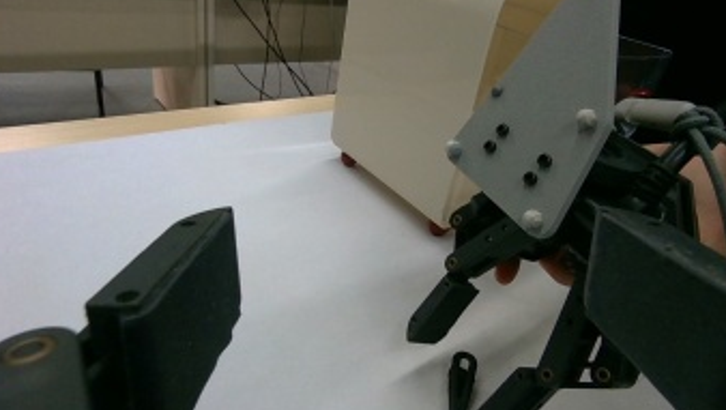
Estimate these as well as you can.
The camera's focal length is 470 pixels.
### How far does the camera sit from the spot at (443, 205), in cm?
roughly 33.7 cm

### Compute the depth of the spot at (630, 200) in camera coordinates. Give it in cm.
roughly 15.8 cm

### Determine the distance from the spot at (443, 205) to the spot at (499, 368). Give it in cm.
roughly 12.1 cm

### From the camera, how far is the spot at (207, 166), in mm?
roughly 403 mm

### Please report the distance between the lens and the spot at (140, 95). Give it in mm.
roughly 2199 mm

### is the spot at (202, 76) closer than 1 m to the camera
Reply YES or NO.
NO

